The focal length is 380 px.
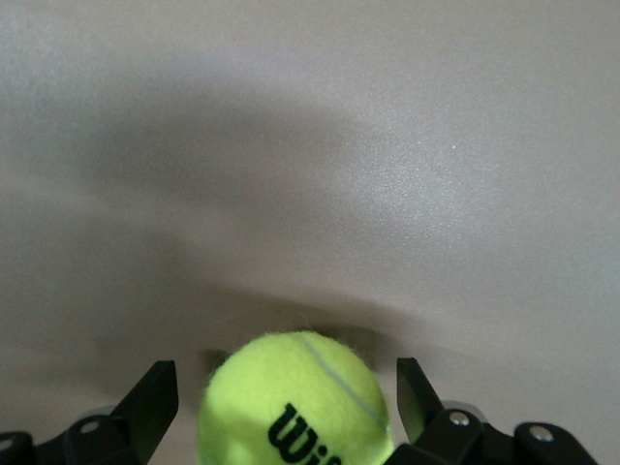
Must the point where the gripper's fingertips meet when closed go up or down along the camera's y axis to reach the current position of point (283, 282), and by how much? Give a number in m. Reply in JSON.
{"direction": "up", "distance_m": 0.039}

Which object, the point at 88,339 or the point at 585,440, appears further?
the point at 585,440

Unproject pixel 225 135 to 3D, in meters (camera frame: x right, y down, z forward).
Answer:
(-0.034, -0.039, 0.146)

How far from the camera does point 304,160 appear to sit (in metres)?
0.15

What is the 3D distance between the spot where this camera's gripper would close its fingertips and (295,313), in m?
0.03

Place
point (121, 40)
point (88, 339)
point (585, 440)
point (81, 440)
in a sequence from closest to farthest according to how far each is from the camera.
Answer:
point (81, 440), point (121, 40), point (88, 339), point (585, 440)

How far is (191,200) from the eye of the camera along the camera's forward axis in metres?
0.15

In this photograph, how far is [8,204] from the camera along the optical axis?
5.75 inches

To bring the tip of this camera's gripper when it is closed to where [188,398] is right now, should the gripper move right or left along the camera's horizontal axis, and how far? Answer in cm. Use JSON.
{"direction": "left", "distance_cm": 4.4}

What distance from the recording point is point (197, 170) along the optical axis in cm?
14.8

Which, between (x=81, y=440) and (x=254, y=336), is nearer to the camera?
(x=81, y=440)

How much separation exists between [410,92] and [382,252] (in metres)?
0.07

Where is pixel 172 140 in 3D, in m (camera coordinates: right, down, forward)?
(-0.054, -0.036, 0.145)

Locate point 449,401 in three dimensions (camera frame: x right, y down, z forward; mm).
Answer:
(63, 76, 170)

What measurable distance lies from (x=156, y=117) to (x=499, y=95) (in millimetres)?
135

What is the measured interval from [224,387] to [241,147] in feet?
0.29

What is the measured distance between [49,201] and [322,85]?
0.12 m

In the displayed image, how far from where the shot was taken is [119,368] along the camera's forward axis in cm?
16.2

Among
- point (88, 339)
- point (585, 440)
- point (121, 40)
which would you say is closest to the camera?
point (121, 40)

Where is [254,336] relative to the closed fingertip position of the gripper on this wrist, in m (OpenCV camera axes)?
(-0.014, -0.015, -0.002)

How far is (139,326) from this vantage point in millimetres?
159

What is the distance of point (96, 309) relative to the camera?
156 millimetres

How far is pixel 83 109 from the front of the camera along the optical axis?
141mm

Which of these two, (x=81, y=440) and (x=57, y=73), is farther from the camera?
(x=57, y=73)

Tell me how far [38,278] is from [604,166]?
24.1 centimetres

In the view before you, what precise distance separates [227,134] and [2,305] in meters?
0.12

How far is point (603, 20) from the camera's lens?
146mm
